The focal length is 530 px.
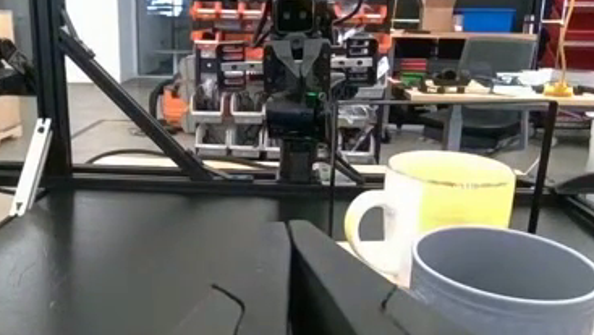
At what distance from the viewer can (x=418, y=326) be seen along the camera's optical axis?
66 millimetres

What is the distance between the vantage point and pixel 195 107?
237.2cm

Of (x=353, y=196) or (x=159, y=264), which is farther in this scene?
(x=353, y=196)

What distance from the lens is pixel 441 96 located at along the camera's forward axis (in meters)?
2.38

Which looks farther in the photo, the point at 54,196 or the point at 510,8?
the point at 510,8

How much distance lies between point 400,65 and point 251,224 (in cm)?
254.2

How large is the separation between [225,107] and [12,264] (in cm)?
184.5

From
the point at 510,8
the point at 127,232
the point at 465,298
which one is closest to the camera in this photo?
the point at 465,298

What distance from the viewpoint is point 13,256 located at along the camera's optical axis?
0.53 meters

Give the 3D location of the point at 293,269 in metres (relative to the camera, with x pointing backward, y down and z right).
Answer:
(-0.086, 0.016, -0.001)

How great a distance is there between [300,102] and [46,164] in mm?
383

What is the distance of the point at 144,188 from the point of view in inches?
29.76

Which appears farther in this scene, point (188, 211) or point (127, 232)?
point (188, 211)

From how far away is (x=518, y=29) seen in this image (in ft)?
14.80

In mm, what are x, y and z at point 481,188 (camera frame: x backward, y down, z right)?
(-358, 13, 118)

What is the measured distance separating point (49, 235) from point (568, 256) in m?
0.53

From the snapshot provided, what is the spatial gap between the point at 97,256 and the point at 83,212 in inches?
5.28

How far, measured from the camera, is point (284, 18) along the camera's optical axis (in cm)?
60.0

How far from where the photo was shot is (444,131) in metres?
2.83

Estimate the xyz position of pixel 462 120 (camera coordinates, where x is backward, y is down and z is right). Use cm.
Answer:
(-271.4, -23.6, 80.8)

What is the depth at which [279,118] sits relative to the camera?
0.74 meters

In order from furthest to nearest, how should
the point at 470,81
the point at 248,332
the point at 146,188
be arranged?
the point at 470,81, the point at 146,188, the point at 248,332

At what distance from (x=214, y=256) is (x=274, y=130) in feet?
0.82
